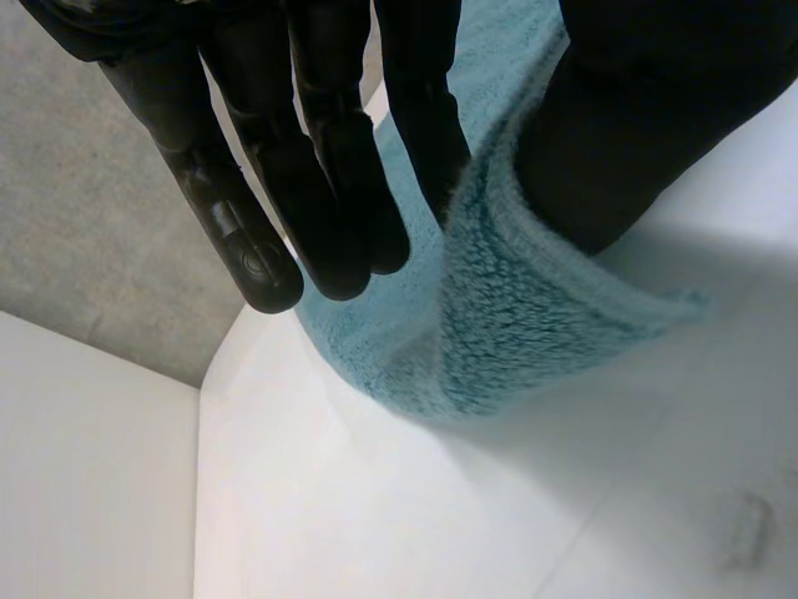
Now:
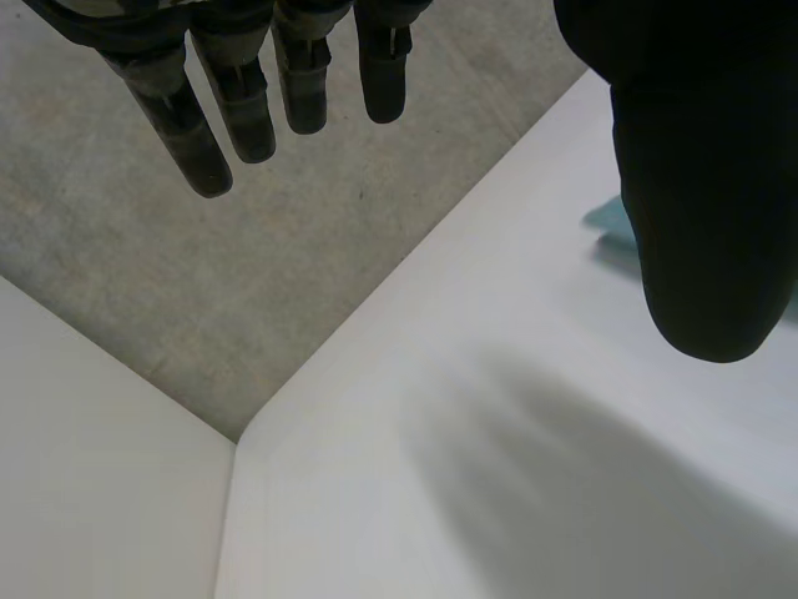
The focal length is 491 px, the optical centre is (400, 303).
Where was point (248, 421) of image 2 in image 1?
[208, 363]
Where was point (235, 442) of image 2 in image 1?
[198, 387]
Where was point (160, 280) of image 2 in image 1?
[67, 232]
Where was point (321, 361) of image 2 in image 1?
hidden
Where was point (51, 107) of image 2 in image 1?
out of view
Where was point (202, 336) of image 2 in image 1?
[133, 285]
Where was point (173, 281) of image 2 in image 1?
[83, 231]
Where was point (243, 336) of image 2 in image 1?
[178, 276]
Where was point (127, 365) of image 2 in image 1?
[60, 331]
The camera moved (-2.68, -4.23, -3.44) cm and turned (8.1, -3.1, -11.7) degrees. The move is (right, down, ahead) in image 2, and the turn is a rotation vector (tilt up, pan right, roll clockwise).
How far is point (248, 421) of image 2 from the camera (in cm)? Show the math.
Match in image 1: (208, 363)
Lens distortion: small
Without the rotation = (208, 363) rotated by (-8.1, 3.1, 11.7) degrees = (219, 395)
Shift in x = 219 - 248 = -29 px
Pixels from centre = 219 - 400 = -181 px
Depth = (focal length · move right - pixels from centre · move ahead) / shift = (491 · (-2.68) - (-181) · (-3.44)) / (-29) = (-1315.88 - 622.64) / (-29) = -1938.52 / (-29) = 66.8 cm
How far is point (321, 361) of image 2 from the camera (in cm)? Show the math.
Match in image 1: hidden, so can't triangulate
Estimated depth ≈ 61.8 cm
